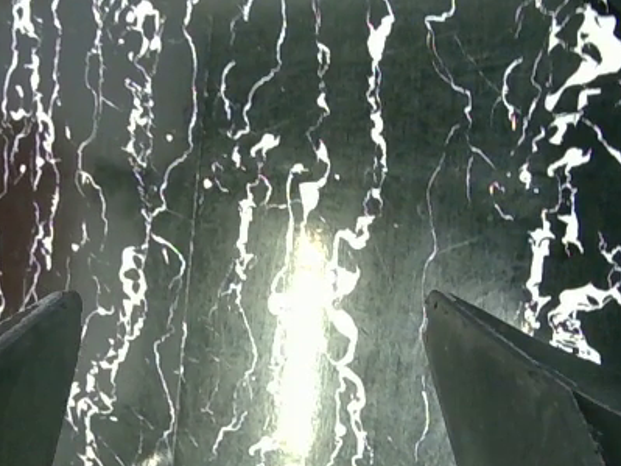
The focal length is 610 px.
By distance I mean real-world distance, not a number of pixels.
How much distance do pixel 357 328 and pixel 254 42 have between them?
0.208 meters

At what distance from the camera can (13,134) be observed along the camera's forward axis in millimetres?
511

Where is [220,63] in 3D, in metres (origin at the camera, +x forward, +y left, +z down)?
(0.434, 0.065, -0.122)

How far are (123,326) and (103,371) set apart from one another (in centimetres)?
4.3

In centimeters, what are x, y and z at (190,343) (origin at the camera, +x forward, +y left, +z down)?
(44.6, 8.9, 8.2)

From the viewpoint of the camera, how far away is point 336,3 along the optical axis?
0.401 meters

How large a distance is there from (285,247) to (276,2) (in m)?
0.168

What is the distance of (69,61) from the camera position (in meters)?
0.486

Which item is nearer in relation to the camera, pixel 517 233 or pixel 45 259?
pixel 517 233

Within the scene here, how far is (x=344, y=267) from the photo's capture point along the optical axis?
1.318ft

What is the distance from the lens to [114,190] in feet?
1.544

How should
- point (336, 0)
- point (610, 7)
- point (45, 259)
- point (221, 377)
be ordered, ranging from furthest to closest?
point (45, 259), point (221, 377), point (336, 0), point (610, 7)

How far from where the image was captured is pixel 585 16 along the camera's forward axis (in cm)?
34.8

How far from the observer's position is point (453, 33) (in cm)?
37.4

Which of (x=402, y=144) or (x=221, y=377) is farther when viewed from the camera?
(x=221, y=377)

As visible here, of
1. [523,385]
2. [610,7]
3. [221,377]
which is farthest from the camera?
[221,377]

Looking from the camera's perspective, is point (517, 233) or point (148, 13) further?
point (148, 13)

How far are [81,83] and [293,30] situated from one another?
189 mm

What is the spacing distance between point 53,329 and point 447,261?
286 millimetres

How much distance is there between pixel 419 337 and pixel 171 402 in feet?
0.640

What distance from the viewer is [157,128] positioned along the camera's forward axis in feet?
1.491

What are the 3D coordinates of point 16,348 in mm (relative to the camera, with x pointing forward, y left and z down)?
(107, 54, 21)

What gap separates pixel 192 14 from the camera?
442 millimetres
